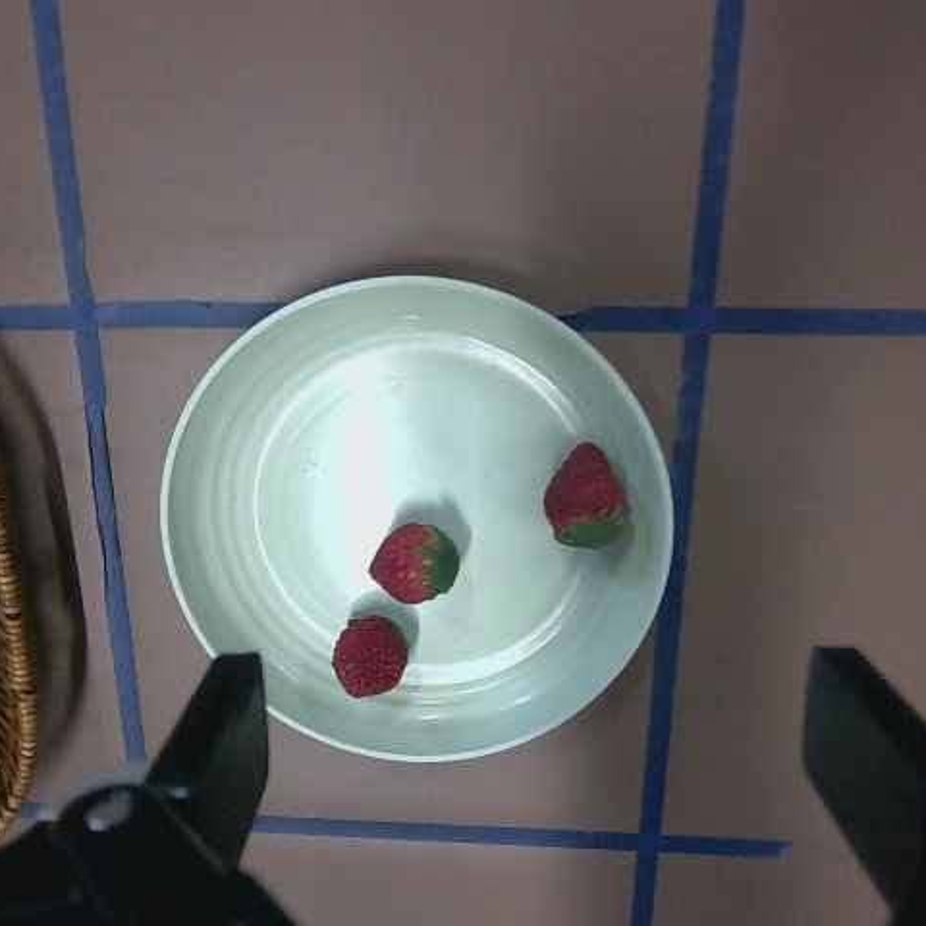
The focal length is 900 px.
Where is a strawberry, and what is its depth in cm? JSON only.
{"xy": [583, 500], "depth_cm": 32.6}
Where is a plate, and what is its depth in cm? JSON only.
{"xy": [386, 404], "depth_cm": 34.7}
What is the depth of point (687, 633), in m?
0.38
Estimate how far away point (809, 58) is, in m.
0.30
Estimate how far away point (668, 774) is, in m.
0.40
